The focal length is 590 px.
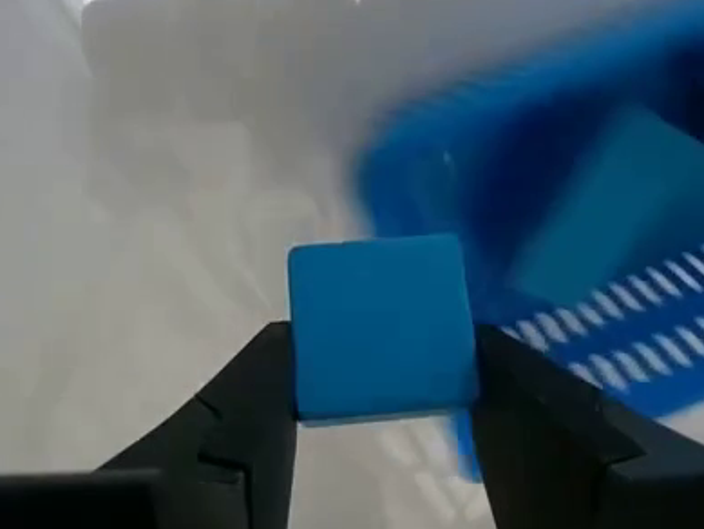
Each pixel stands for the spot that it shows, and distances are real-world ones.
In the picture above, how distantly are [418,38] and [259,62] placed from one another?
48 millimetres

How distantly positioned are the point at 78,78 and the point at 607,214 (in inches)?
6.25

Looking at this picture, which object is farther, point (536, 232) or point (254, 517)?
point (536, 232)

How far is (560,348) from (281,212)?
4.11 inches

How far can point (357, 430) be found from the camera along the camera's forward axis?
24.1 cm

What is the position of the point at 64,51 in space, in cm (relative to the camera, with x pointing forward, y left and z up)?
(15.9, 8.0, 5.9)

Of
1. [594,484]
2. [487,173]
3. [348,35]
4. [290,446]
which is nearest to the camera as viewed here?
[594,484]

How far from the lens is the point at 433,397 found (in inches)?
3.53

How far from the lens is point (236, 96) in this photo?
0.568ft

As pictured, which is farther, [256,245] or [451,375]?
[256,245]

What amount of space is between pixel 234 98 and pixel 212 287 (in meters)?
0.064

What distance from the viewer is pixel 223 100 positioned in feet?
0.567

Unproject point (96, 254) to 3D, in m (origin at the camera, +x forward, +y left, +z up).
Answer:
(0.188, 0.083, 0.003)

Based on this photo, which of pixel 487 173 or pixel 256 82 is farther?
pixel 487 173

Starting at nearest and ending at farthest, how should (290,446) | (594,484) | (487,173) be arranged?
(594,484)
(290,446)
(487,173)

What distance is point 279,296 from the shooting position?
0.207 meters

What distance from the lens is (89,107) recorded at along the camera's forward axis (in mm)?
167

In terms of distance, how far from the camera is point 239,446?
0.063m

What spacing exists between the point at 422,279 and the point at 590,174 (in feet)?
0.317

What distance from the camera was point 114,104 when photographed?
16.8 cm

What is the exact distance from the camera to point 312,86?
0.175m

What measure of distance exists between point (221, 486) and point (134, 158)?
0.143 metres

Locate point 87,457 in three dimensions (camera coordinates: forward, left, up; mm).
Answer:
(225, 102, -74)
